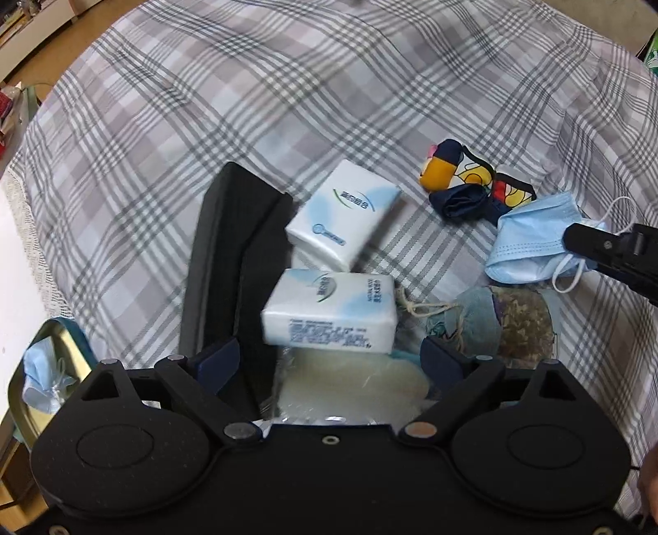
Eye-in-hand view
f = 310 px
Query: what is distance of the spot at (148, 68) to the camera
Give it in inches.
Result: 10.4 in.
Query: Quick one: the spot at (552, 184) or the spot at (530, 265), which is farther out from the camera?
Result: The spot at (552, 184).
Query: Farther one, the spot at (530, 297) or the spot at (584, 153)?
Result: The spot at (584, 153).
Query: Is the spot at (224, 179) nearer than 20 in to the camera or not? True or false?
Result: True.
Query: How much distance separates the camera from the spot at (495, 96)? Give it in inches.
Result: 11.0 in.
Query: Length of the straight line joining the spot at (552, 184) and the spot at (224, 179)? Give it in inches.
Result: 11.6 in.
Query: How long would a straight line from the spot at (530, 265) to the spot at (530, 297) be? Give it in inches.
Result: 1.5 in.
